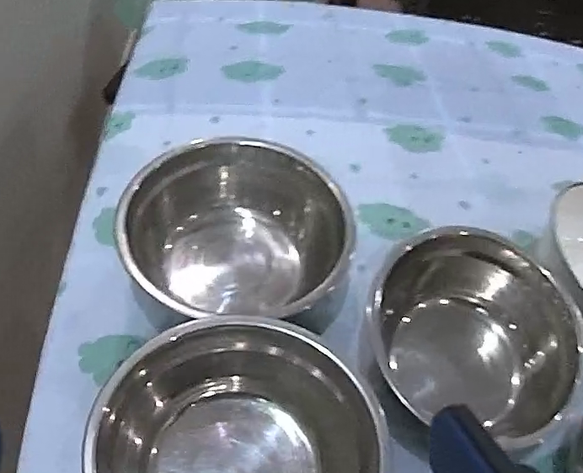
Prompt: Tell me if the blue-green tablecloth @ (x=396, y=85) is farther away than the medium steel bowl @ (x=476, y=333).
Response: Yes

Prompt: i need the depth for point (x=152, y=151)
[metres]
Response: 0.490 metres

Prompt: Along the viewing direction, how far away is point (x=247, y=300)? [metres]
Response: 0.396 metres

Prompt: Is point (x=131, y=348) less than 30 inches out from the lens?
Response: Yes

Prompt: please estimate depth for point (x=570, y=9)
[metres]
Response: 0.972 metres

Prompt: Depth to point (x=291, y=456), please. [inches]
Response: 12.5 inches

